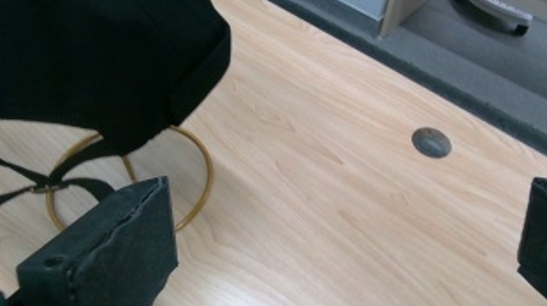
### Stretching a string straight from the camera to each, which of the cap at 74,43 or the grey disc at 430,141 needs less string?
the cap

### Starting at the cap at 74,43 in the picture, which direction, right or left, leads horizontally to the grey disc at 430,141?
right

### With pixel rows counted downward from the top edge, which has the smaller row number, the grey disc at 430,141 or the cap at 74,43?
the cap

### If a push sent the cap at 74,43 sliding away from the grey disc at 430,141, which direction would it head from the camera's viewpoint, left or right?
left

